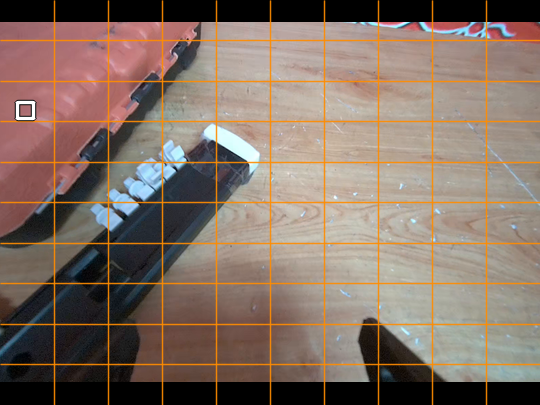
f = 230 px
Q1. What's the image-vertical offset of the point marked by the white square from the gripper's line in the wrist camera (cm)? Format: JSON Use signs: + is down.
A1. {"down_cm": -7.4}

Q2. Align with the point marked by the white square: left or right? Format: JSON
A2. {"result": "left"}

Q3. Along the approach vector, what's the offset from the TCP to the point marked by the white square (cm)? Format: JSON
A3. {"result_cm": 6.6}

